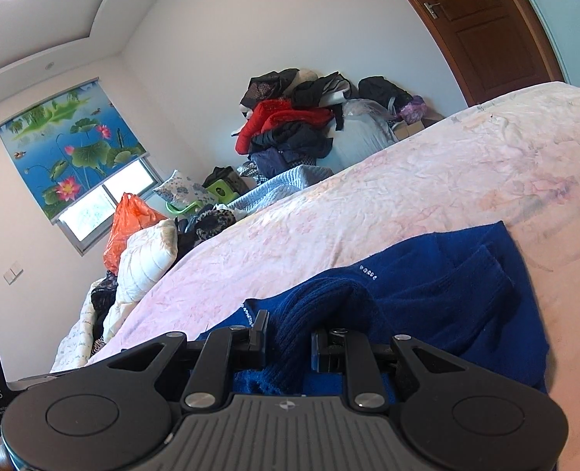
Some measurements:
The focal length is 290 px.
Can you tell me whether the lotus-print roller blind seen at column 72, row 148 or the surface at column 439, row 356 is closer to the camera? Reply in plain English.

That would be the surface at column 439, row 356.

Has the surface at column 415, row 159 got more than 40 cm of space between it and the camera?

yes

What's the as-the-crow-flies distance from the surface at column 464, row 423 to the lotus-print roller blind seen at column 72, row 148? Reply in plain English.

roughly 298.1 cm

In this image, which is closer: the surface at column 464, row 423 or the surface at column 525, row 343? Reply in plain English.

The surface at column 464, row 423 is closer.

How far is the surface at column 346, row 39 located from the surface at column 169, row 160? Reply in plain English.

216.0 cm

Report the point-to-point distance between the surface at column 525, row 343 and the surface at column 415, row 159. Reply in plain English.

My estimate is 42.4 cm.

